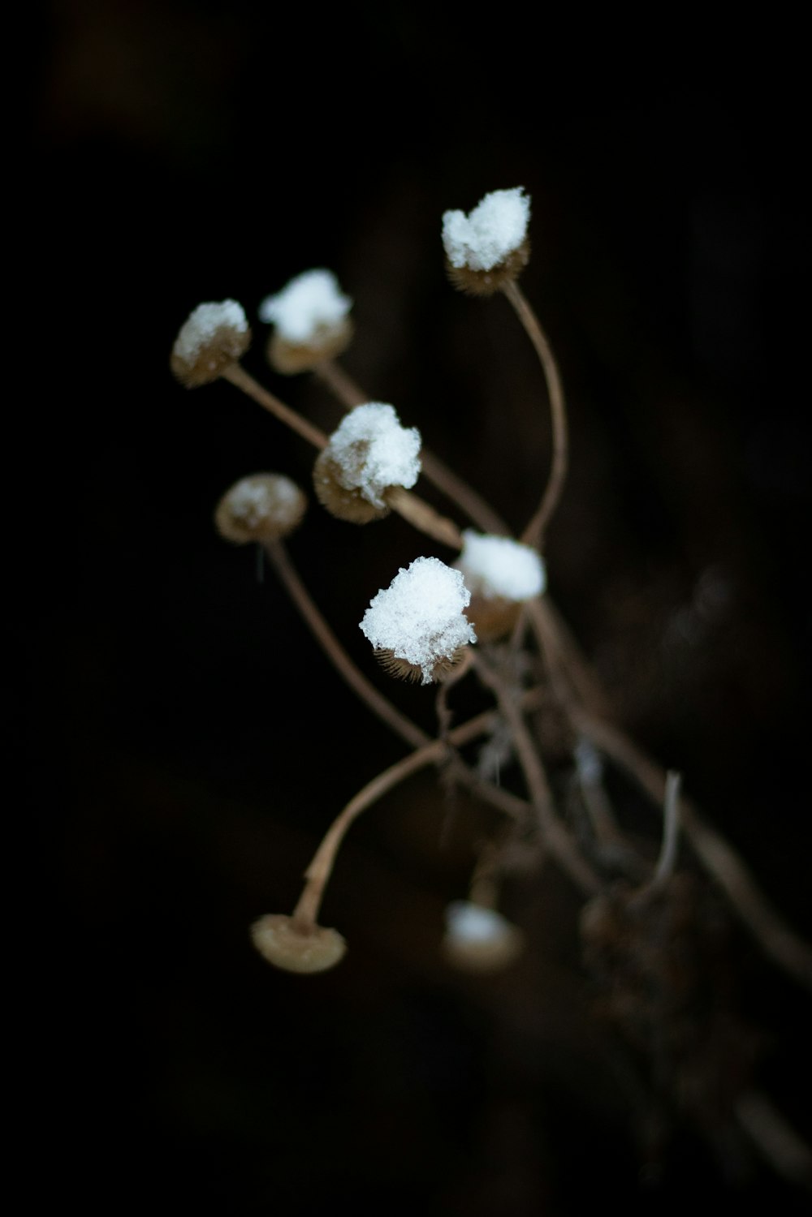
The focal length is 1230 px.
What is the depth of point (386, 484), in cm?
8.5
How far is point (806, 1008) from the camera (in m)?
0.153
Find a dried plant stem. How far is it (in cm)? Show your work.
Position in the image: (374, 694)
Opposite edges: (265, 545), (512, 818)
Size in the image = √((512 − 265)² + (818 − 545)²) = 368 px
Real size ≈ 3.4 cm
Distance = focal length × real size ÷ size in the image = 1230 × 3.4 ÷ 368 = 11.4 cm
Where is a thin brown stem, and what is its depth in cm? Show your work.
Position in the image: (556, 414)
Opposite edges: (512, 280), (542, 545)
Size in the image = √((542 − 512)² + (545 − 280)²) = 267 px
Real size ≈ 2.2 cm
Distance = focal length × real size ÷ size in the image = 1230 × 2.2 ÷ 267 = 10.1 cm
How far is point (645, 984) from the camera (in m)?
0.119
